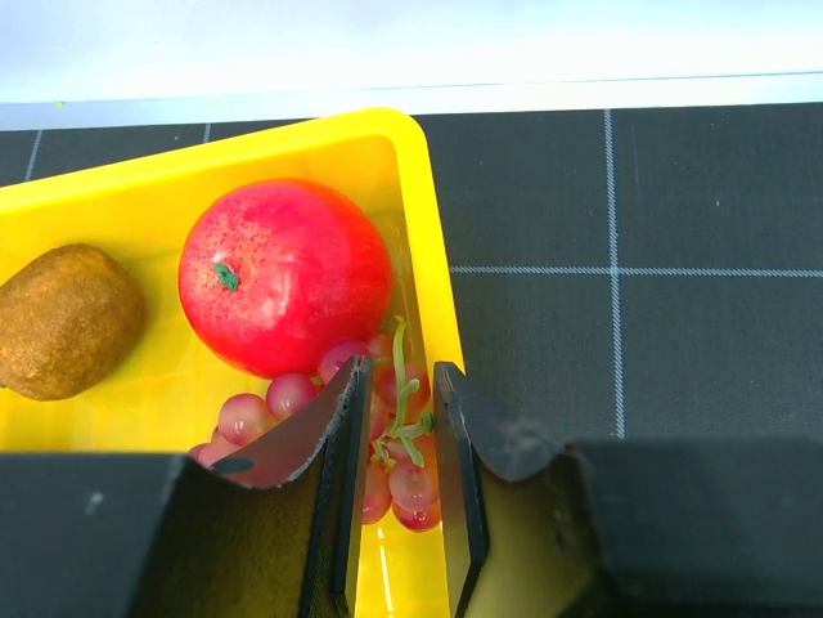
Does the yellow bin at 135,209 have to be pushed rightward to align with the gripper, assuming the gripper remains in place?
1) Yes
2) No
1
Select right or left: which side of the brown fruit at 72,309 is the gripper on in the image?
1) right
2) left
1
Is the gripper's fingertip position past the yellow bin at 135,209 after moving 20 centimetres forward?
1) Yes
2) No
1
